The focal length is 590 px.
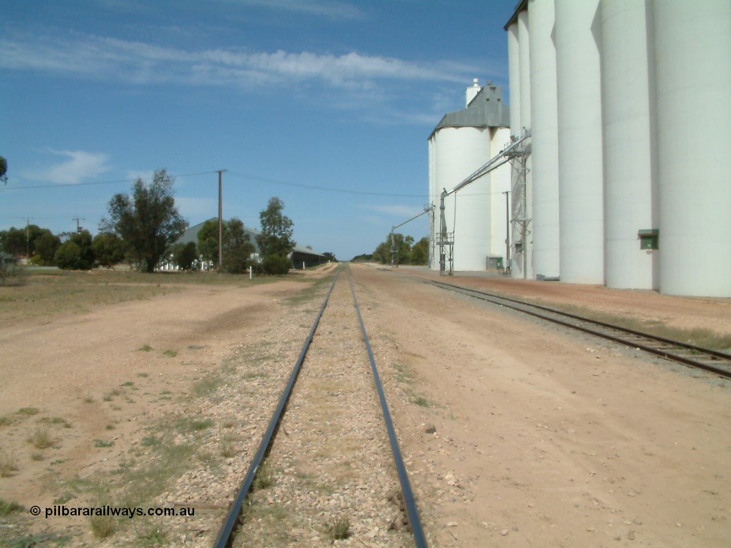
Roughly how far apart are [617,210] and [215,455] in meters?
27.4

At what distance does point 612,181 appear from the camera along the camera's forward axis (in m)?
29.3

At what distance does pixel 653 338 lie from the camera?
512 inches

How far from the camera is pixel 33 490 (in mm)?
5191

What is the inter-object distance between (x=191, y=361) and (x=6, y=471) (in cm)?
622

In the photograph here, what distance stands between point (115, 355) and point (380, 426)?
291 inches

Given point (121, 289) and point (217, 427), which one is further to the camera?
point (121, 289)

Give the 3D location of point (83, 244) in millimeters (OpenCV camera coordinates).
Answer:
(-35971, -3754, 75438)

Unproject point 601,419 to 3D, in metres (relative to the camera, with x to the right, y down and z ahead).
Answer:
(2.88, 1.78, 7.22)

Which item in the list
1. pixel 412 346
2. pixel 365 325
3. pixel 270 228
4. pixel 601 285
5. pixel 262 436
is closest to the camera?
pixel 262 436

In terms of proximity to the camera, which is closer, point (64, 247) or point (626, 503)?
point (626, 503)

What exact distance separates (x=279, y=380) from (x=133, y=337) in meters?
6.65

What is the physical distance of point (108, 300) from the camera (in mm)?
25109

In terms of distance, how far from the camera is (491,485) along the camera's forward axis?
5.19 meters

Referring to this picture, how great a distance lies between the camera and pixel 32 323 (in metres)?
16.8

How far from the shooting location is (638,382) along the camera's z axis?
9125mm

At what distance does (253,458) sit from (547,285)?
31.7 m

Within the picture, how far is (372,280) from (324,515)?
4311 cm

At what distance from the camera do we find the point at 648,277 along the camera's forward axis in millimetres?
28406

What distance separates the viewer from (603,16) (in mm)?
30094

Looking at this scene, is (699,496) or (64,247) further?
(64,247)

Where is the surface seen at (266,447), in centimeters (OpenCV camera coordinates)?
(-100, 175, 597)

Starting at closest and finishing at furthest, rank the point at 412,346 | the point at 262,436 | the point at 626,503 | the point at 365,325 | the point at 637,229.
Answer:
the point at 626,503 < the point at 262,436 < the point at 412,346 < the point at 365,325 < the point at 637,229
